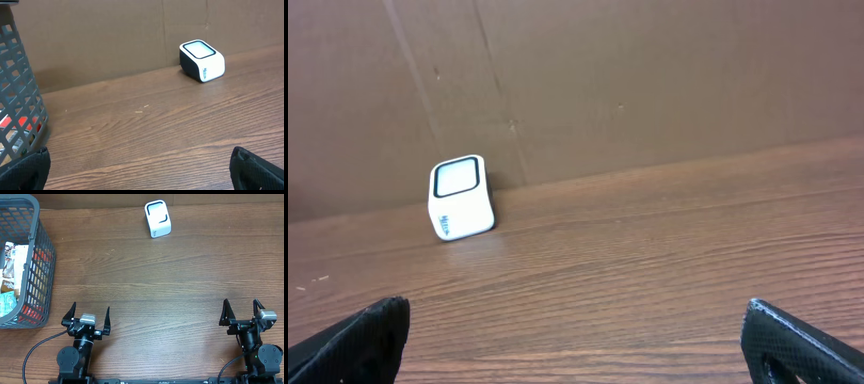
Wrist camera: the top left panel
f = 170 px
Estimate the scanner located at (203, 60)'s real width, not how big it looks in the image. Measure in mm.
118
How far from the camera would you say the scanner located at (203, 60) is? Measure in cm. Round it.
47
